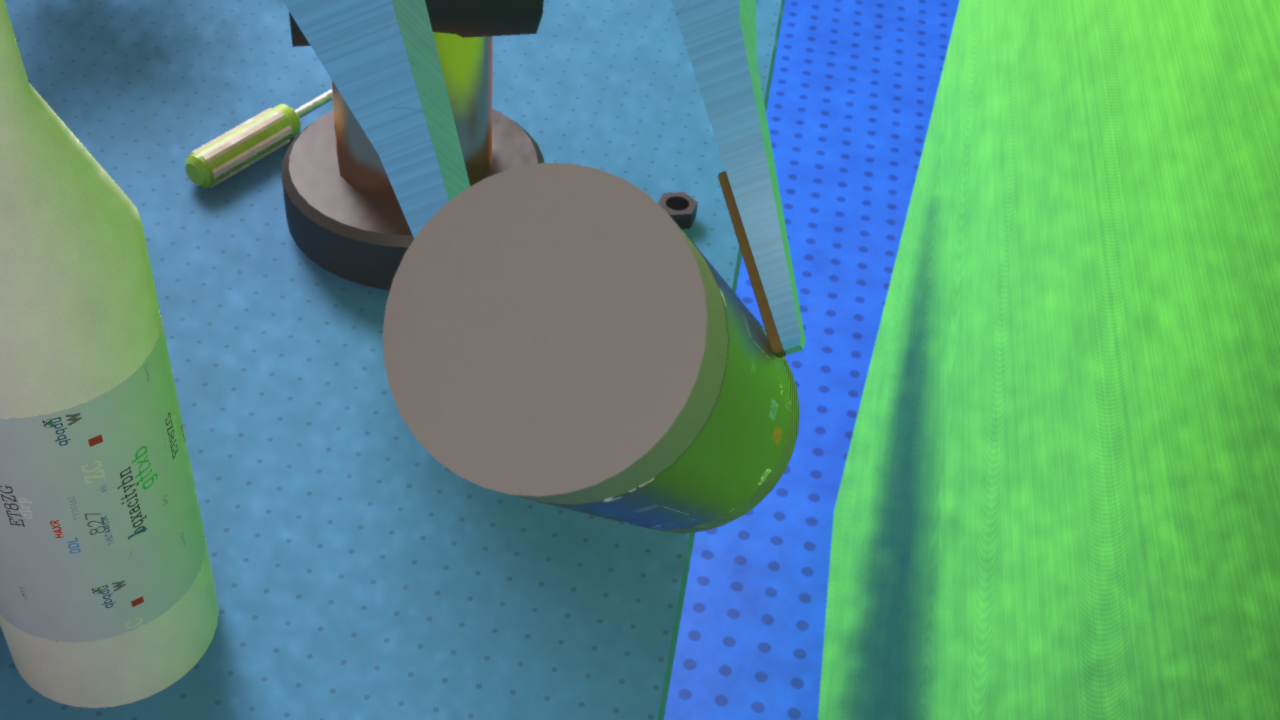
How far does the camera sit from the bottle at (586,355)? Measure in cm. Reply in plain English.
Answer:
From where the picture was taken, the bottle at (586,355) is about 19.1 cm away.
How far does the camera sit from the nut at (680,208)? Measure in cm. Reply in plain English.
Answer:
From where the picture was taken, the nut at (680,208) is about 77.5 cm away.
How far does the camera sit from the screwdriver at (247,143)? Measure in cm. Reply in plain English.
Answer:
From where the picture was taken, the screwdriver at (247,143) is about 76.6 cm away.
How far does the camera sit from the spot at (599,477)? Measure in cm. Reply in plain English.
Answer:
From where the picture was taken, the spot at (599,477) is about 18.8 cm away.
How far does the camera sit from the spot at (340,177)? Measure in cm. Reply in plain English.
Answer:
From where the picture was taken, the spot at (340,177) is about 71.9 cm away.
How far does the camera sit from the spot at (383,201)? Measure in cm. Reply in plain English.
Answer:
From where the picture was taken, the spot at (383,201) is about 70.7 cm away.
